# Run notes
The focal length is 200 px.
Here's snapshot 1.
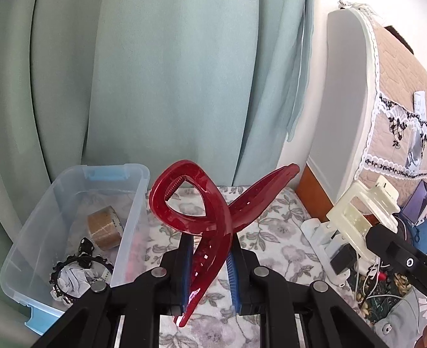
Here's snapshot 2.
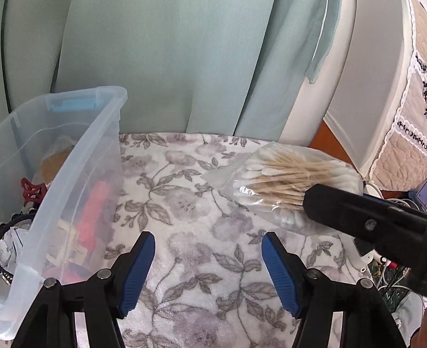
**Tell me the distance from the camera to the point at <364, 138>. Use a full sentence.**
Along the camera's viewing axis, the point at <364, 138> is 0.30 m out.

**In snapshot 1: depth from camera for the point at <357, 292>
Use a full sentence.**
Measured from the camera, the point at <357, 292> is 0.30 m away.

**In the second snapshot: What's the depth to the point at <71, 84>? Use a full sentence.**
The depth of the point at <71, 84> is 0.27 m.

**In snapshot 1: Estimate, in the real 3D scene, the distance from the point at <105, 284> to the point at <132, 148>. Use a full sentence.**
The distance from the point at <105, 284> to the point at <132, 148> is 0.40 m.

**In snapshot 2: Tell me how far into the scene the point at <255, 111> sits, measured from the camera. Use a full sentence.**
Seen from the camera, the point at <255, 111> lies at a depth of 0.41 m.

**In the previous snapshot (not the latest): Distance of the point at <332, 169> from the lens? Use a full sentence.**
Seen from the camera, the point at <332, 169> lies at a depth of 0.41 m.

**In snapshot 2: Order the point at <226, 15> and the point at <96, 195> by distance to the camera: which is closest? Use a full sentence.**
Weighing the point at <226, 15> against the point at <96, 195> for camera distance, the nearer is the point at <96, 195>.

